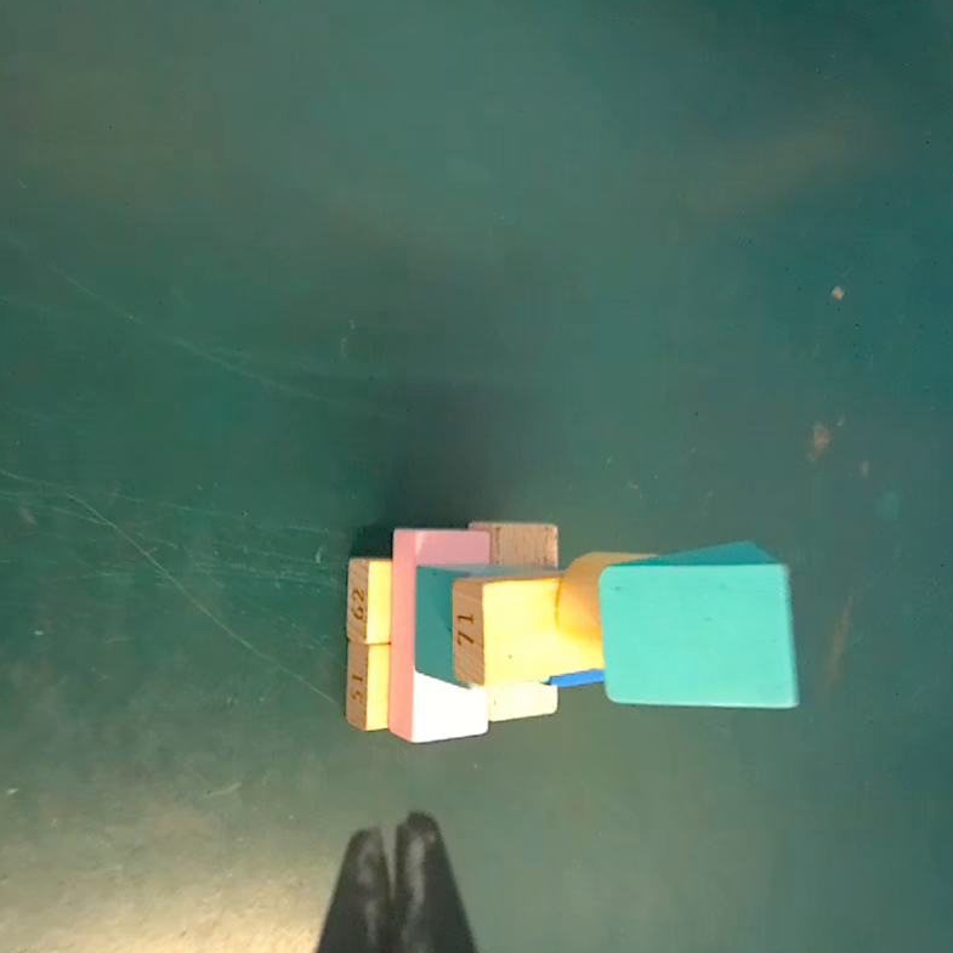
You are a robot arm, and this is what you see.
What's the grasp width for the teal cube located at x=693, y=610?
Options: 4 centimetres | 3 centimetres
4 centimetres

